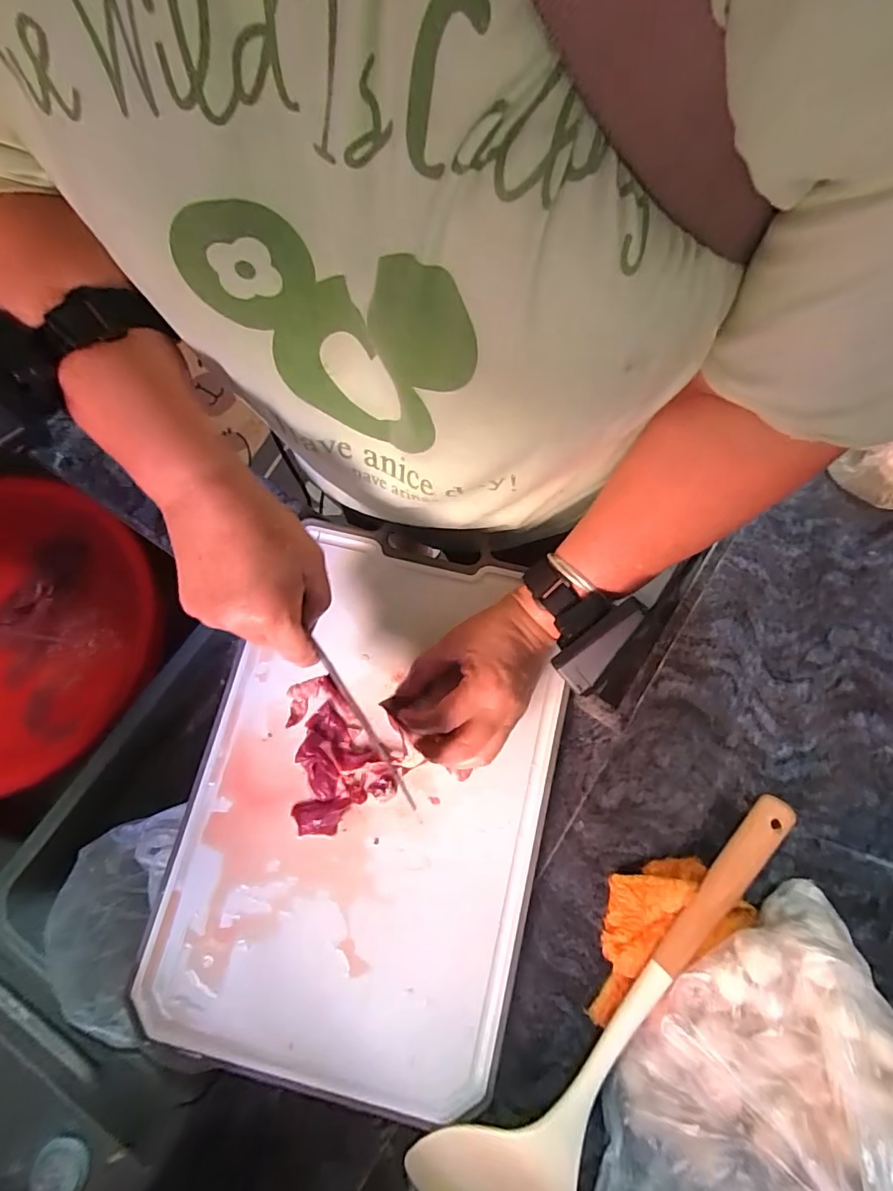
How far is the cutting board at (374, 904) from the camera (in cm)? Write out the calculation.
Endpoints: (490, 566), (329, 1099)
Physical span ≈ 41.7 cm
Span in the image = √((490 - 329)² + (1099 - 566)²) = 557 px
Focal length ≈ 500 px
Distance = focal length × physical span / span in the image = 500 × 41.7 / 557 = 37.4 cm
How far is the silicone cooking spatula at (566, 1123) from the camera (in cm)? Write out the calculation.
Endpoints: (415, 1190), (794, 813)
Physical span ≈ 35.4 cm
Span in the image = √((794 - 415)² + (1190 - 813)²) = 535 px
Distance = focal length × physical span / span in the image = 500 × 35.4 / 535 = 33.1 cm
